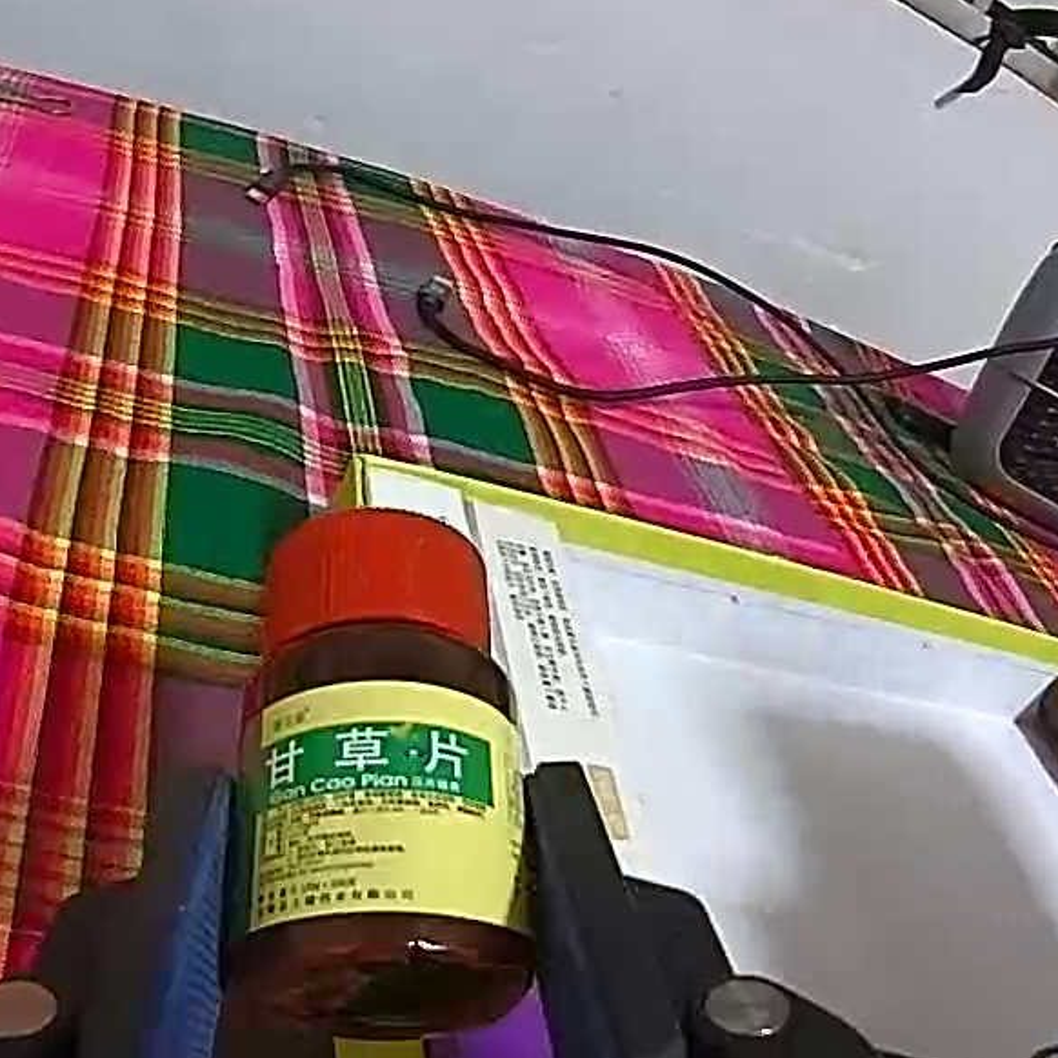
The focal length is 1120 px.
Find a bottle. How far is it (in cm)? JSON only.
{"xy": [375, 911], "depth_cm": 9.6}
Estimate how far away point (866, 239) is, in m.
0.720
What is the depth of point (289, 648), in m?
0.121
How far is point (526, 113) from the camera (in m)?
0.653
